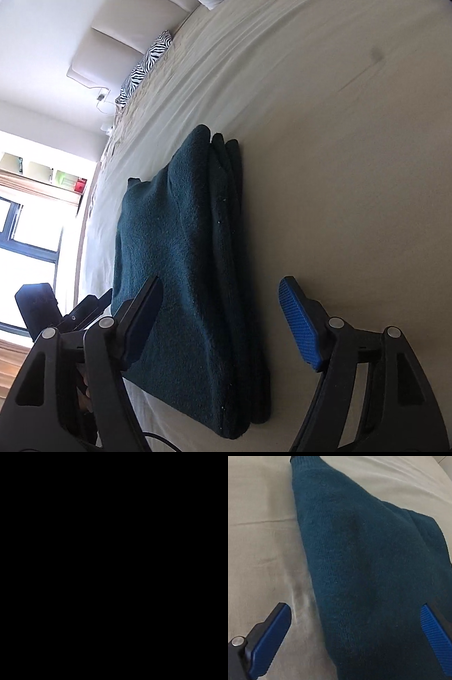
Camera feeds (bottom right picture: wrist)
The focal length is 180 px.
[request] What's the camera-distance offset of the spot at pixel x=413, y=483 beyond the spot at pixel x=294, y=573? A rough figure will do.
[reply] roughly 10 in
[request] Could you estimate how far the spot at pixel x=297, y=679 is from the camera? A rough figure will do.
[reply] roughly 5 in
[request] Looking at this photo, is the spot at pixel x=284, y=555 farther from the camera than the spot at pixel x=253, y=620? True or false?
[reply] true
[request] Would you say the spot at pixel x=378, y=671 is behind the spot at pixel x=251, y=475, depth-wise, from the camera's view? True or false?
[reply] false
